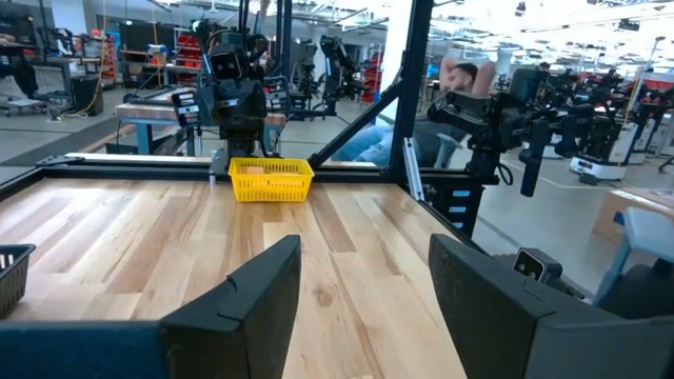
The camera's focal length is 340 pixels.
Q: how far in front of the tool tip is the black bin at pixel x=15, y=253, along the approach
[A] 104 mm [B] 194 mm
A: B
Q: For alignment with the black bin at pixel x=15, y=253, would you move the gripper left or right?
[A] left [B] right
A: A
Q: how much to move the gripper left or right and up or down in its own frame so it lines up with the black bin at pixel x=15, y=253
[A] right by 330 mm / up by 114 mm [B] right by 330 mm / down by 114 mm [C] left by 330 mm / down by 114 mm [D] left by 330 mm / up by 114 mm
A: C
